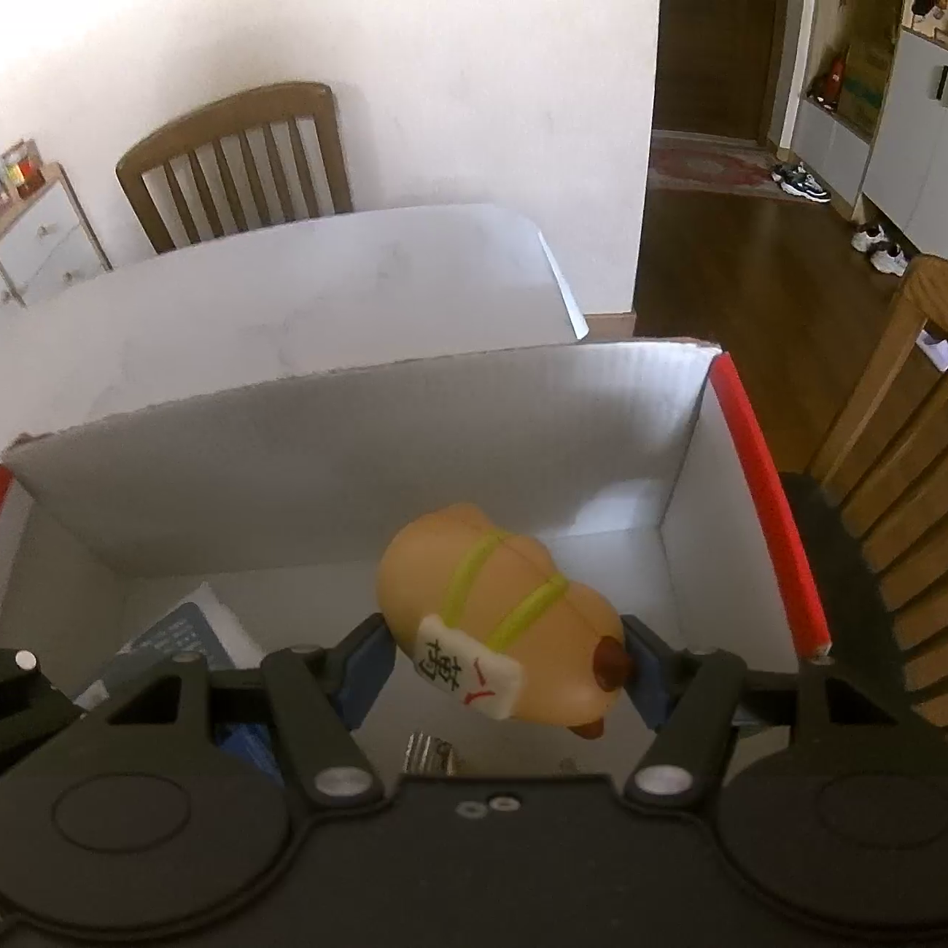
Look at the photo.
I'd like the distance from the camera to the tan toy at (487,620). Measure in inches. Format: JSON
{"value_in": 4.5}
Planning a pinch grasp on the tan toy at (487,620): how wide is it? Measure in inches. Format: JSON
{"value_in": 1.6}
